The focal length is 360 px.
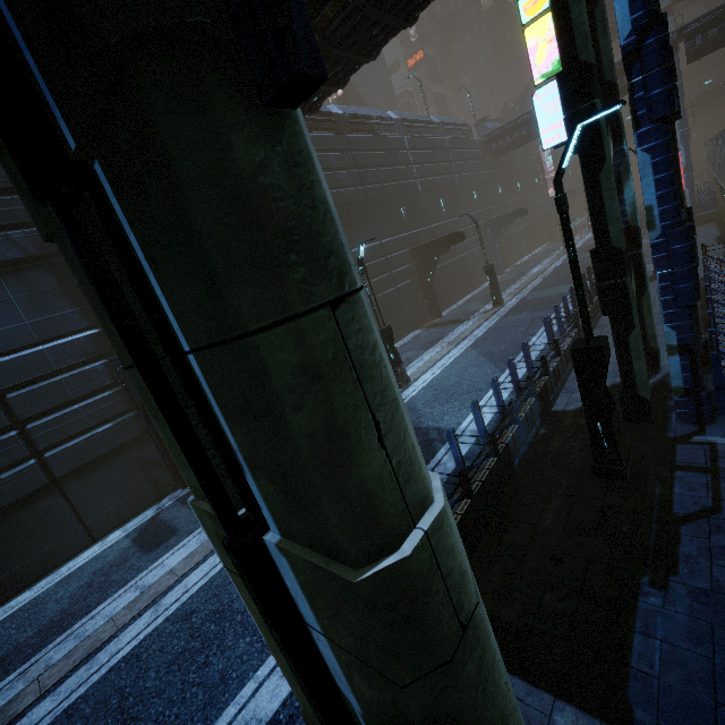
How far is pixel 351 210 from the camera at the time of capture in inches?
799

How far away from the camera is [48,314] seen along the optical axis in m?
10.6

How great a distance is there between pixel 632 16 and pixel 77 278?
310 inches

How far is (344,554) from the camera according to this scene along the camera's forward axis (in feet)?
5.24

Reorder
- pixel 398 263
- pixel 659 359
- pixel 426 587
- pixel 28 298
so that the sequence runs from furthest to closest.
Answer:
pixel 398 263 → pixel 28 298 → pixel 659 359 → pixel 426 587

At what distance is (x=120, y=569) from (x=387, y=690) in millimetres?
10255

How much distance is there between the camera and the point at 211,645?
6.02 meters

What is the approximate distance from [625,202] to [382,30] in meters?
7.34

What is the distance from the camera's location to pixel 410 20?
9289 millimetres

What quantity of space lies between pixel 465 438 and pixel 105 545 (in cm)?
1076

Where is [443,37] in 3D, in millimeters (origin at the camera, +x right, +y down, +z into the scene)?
(15948, -63903, 71375)

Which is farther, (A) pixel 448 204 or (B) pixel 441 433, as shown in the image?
(A) pixel 448 204

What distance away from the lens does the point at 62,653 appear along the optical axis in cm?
709

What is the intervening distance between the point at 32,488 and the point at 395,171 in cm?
2341

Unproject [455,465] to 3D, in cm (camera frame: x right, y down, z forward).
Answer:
(195, 214, 757)

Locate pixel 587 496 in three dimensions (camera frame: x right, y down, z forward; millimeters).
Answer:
(3836, 2290, 6184)

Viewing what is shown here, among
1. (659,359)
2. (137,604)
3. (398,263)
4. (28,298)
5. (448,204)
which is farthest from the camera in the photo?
(448,204)

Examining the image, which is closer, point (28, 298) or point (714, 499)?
point (714, 499)

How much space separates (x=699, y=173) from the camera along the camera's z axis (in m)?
54.4

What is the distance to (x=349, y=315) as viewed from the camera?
152 centimetres

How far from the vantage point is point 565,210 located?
17.6 ft

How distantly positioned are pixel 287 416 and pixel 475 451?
796cm

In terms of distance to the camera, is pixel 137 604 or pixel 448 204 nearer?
pixel 137 604
